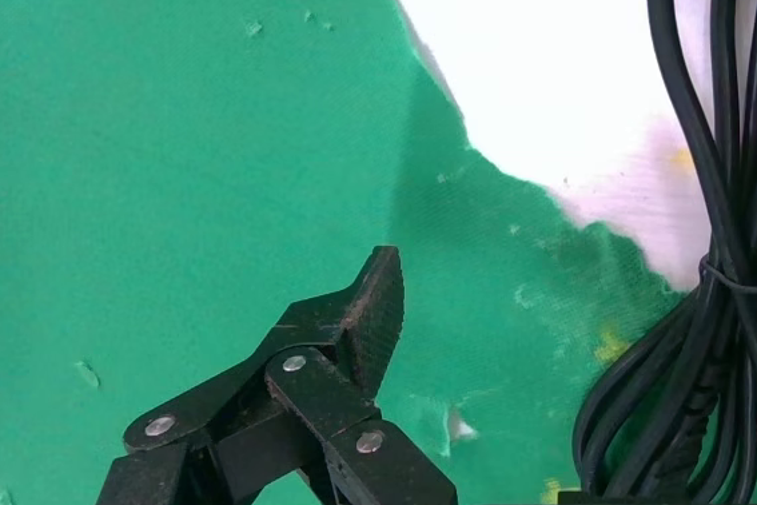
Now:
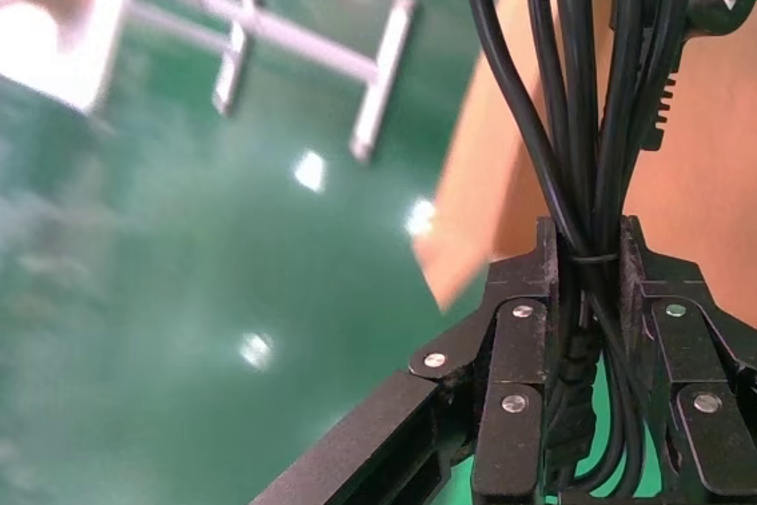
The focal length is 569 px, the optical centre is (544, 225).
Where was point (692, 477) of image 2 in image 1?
on the gripper
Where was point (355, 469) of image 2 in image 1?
on the gripper
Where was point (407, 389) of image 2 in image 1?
on the gripper
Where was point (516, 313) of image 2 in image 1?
on the gripper
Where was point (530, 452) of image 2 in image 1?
on the gripper
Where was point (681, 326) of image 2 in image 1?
on the gripper
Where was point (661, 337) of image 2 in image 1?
on the gripper
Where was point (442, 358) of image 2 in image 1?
on the gripper
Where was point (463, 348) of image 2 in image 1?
on the gripper
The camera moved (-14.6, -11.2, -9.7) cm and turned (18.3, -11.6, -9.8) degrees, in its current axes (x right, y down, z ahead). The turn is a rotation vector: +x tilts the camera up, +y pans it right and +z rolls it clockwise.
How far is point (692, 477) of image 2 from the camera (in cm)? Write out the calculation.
Match in image 1: it moves with the camera, so can't triangulate
Depth by eye ≈ 8.4 cm
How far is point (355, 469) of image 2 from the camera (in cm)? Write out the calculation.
Match in image 1: it moves with the camera, so can't triangulate
Depth by eye ≈ 8.3 cm
